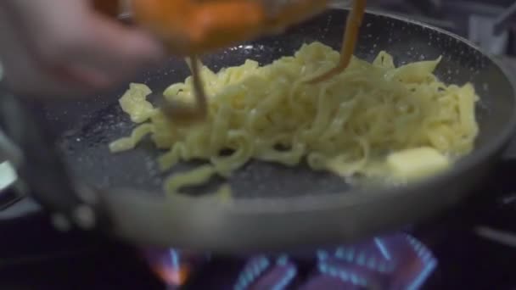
What's the depth of the surface at x=19, y=85 in this frame? A rough figure will do. Write numbers in words. -> Seventeen inches.
Which one is deeper in the image, the surface at x=96, y=79 or the surface at x=406, y=72? -> The surface at x=406, y=72.
10 inches — is the butter cube closer than that to the camera? Write 1 for yes and 0 for no. -> 0
In the actual world, the butter cube at x=417, y=163 is how far from the surface at x=19, y=85? A rough figure will do. Write numbers in words. -> Seven inches.
Find the distance between the surface at x=95, y=176 and the camera. A rough figure will do. Write numbers in words. -> Twenty inches.
